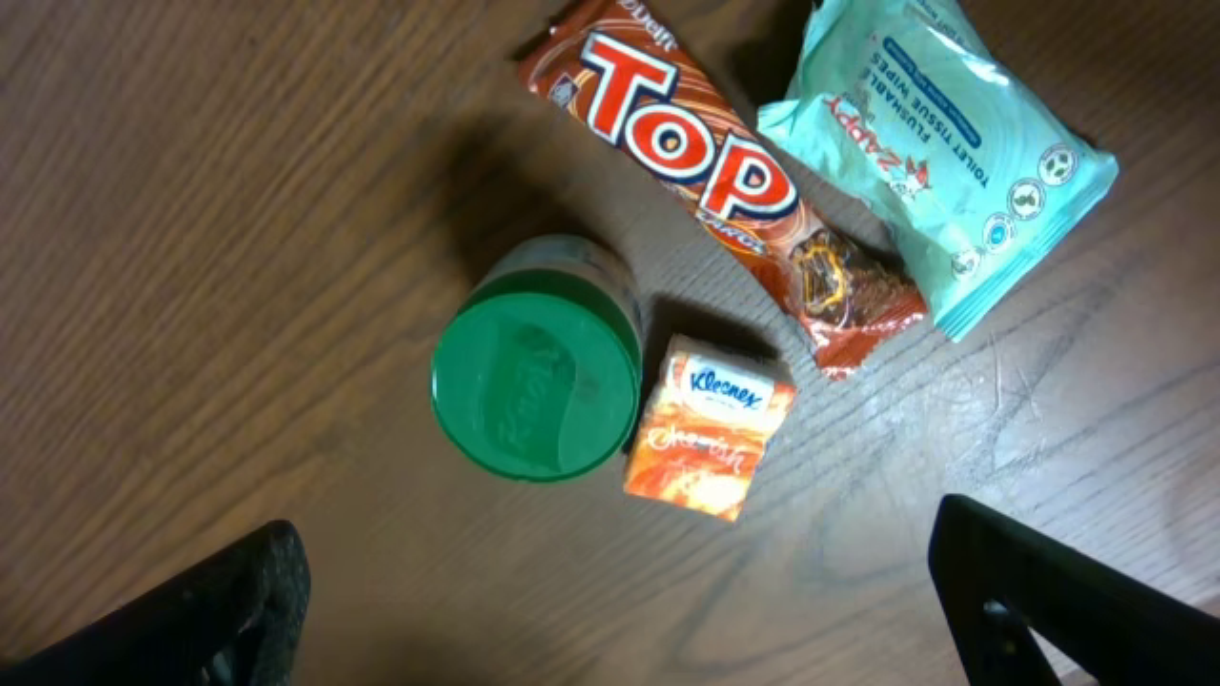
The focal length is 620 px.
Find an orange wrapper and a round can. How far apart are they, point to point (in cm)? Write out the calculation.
Orange wrapper: pixel (721, 399), depth ≈ 24.2 cm
Round can: pixel (536, 359), depth ≈ 18.5 cm
Offset across the image ≈ 6.8 cm
Depth offset = 24.2 - 18.5 = 5.7 cm
Total distance = √(offset across the image² + depth offset²) = √(6.8² + 5.7²) = 8.9 cm
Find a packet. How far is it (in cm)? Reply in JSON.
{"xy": [908, 117], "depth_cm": 19.7}
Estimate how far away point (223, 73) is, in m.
0.241
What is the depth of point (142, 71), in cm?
24.2
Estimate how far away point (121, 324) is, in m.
0.284
